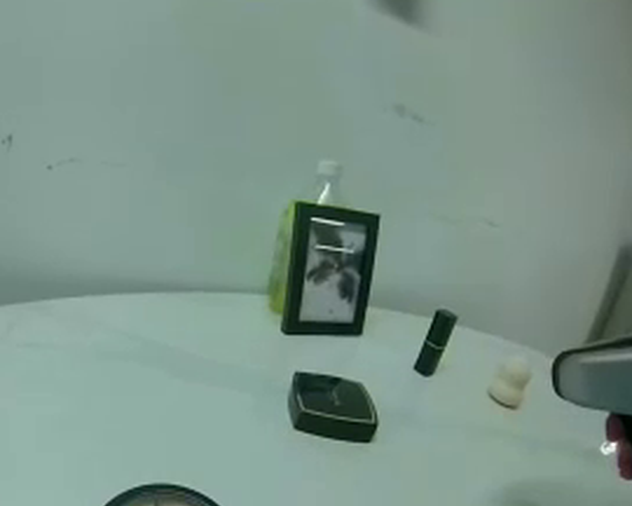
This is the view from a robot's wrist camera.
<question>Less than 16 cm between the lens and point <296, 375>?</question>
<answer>no</answer>
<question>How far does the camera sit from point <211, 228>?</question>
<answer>51 cm</answer>
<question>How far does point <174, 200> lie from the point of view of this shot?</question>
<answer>48 cm</answer>
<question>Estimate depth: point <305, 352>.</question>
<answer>39 cm</answer>
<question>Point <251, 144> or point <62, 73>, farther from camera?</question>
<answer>point <251, 144></answer>
